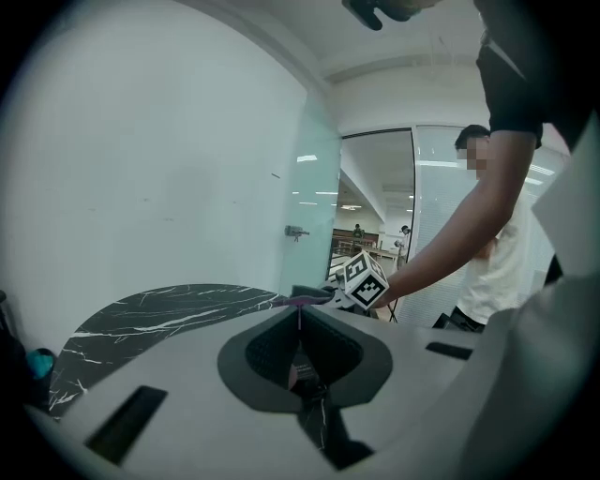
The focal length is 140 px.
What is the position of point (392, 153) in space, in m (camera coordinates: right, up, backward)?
(1.346, 1.237, -1.634)

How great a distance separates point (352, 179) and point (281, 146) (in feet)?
4.975

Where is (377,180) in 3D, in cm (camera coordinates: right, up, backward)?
(157.3, 117.6, -250.5)

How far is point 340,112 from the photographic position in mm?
1349

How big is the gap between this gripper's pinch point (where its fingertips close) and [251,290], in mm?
634

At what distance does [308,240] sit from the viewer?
4.266 ft

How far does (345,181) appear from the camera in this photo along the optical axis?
84.36 inches

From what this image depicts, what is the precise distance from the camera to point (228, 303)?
0.503m

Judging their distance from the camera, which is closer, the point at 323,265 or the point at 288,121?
the point at 288,121

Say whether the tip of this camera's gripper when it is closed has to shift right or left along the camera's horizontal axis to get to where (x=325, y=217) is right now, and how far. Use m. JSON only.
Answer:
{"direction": "right", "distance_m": 0.273}

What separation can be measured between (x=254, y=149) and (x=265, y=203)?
1.158 ft

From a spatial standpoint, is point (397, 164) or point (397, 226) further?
point (397, 226)

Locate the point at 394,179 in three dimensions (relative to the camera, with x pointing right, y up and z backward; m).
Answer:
(1.814, 1.134, -2.277)

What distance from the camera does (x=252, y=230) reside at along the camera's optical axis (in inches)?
34.36

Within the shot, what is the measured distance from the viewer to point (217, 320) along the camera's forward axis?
0.392 meters

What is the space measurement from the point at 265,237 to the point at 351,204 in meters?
2.888

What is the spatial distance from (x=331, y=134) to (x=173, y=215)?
5.178 feet

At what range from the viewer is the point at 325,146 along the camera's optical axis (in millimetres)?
1258

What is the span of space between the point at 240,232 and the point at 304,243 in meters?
0.608

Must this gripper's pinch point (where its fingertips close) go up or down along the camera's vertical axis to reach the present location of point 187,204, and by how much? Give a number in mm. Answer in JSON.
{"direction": "up", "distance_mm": 220}

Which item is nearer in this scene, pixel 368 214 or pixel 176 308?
pixel 176 308

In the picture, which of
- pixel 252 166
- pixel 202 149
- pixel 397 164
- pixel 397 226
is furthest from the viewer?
pixel 397 226

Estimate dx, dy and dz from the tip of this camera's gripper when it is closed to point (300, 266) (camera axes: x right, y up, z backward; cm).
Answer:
(0.8, -20.0, -116.2)

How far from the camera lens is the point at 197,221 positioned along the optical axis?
62.8 centimetres

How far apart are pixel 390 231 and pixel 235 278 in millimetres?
3304

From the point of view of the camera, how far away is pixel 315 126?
1101mm

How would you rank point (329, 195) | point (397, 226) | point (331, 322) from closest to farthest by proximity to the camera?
point (331, 322), point (329, 195), point (397, 226)
